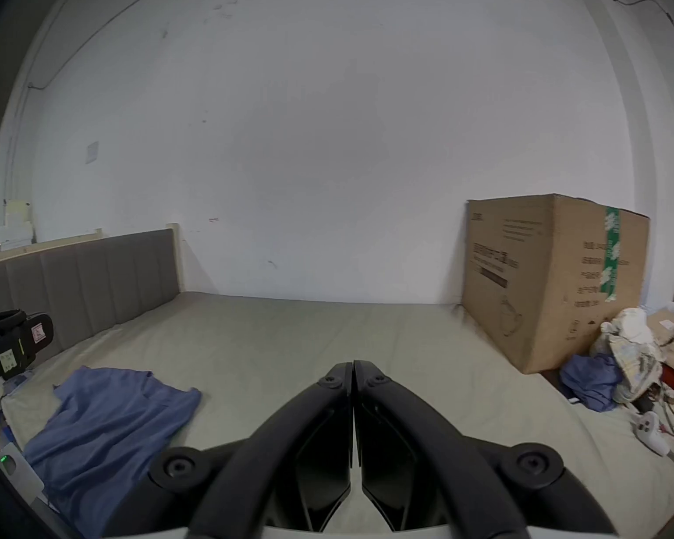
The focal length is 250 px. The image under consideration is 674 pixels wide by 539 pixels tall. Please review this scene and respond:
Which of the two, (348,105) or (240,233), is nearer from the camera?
(348,105)

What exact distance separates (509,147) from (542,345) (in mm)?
964

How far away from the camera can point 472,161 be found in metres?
0.982

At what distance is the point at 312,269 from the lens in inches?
47.06

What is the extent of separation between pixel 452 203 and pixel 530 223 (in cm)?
52.5

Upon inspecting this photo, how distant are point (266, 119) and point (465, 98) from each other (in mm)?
995

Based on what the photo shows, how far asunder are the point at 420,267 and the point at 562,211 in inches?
28.64

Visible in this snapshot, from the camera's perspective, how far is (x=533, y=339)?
0.520 m

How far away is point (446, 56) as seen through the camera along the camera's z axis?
0.864 metres

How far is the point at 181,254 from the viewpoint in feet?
4.171

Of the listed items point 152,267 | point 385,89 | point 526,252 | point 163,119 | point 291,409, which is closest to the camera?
point 291,409

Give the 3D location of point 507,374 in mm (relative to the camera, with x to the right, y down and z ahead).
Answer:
(466, 303, 547)

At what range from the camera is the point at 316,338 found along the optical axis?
82.4 centimetres

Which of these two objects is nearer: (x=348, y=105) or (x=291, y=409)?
(x=291, y=409)

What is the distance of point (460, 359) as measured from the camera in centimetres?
65.7

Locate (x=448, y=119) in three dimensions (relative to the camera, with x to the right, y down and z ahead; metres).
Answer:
(0.519, -0.707, 0.952)

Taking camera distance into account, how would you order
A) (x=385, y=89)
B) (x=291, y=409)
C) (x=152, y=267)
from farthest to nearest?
(x=152, y=267) → (x=385, y=89) → (x=291, y=409)

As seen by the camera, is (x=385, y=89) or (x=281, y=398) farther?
(x=385, y=89)

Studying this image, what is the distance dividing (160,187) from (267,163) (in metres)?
0.726

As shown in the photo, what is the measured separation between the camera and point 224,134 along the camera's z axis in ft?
3.599

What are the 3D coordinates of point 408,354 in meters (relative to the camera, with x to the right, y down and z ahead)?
(0.213, 0.261, 0.713)

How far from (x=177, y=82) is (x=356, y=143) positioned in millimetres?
1229

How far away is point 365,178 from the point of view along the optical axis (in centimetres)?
107.3
